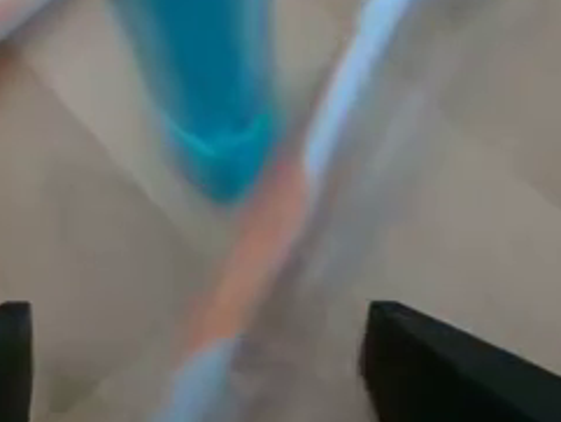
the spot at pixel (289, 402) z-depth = 11.3 cm
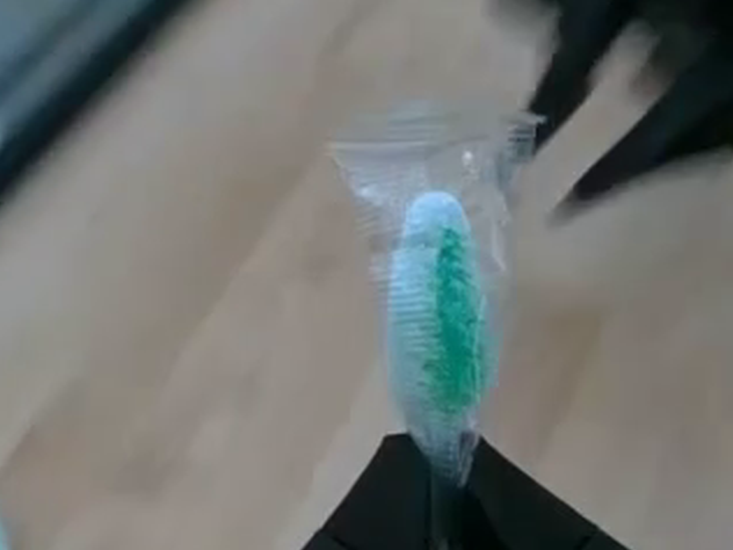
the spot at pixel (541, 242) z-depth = 41.3 cm
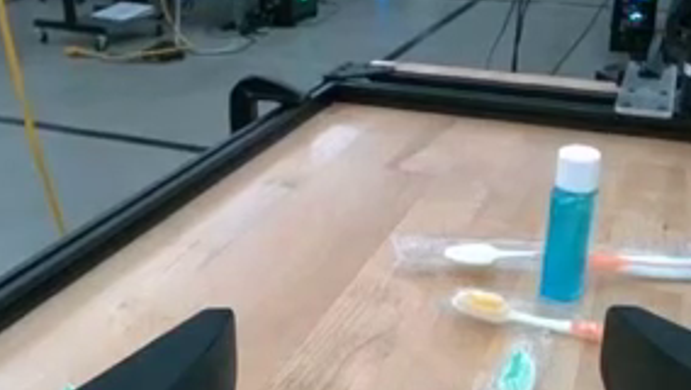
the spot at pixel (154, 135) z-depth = 293.9 cm
